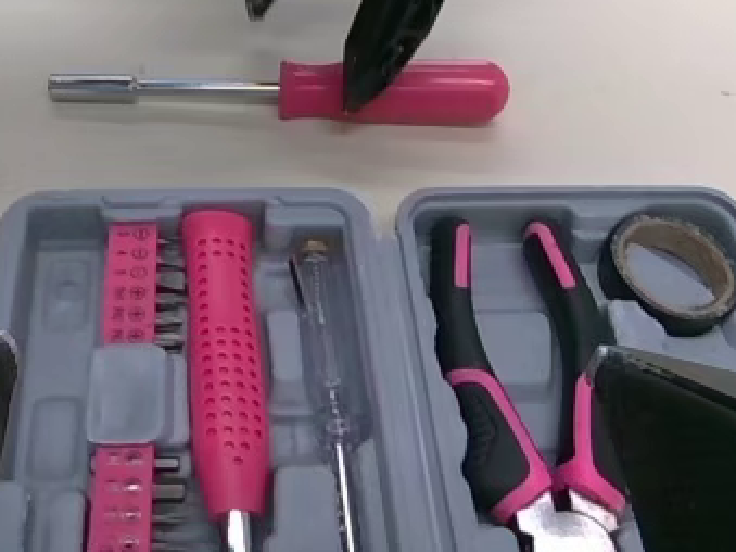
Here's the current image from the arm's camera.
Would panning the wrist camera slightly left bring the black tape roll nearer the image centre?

No.

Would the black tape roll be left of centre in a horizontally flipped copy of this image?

Yes.

